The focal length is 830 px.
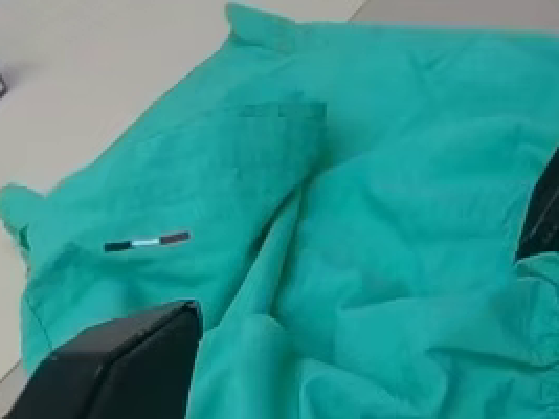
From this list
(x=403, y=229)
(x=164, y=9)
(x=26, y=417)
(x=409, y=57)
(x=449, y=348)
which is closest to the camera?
(x=26, y=417)

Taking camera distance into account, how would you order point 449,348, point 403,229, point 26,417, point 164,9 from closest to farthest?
point 26,417 → point 449,348 → point 403,229 → point 164,9

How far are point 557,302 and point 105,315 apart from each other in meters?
0.184

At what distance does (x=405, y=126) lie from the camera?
0.413m

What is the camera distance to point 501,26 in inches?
18.66

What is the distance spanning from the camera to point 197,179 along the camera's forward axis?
0.372m

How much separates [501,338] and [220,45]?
354 millimetres

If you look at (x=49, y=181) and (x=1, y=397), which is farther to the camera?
(x=49, y=181)

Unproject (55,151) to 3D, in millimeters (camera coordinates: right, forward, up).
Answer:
(-134, 522, 33)

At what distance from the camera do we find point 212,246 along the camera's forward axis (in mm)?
354

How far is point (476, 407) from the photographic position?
0.254 meters

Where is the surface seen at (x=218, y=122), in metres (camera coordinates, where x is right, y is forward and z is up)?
(-0.027, 0.384, 0.038)

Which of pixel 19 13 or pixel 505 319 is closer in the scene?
pixel 505 319

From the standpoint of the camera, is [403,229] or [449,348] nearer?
[449,348]

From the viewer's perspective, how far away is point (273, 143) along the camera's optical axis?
38.1 cm

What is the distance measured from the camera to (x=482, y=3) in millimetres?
500

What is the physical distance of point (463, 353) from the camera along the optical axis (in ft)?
0.872

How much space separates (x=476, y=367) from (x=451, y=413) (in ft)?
0.064

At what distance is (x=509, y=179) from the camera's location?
335 mm

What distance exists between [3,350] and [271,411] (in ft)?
0.577

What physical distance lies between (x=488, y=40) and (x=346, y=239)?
155 mm

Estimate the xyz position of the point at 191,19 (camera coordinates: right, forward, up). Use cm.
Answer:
(-6.1, 60.9, 13.3)

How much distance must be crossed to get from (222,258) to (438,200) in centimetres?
9.4
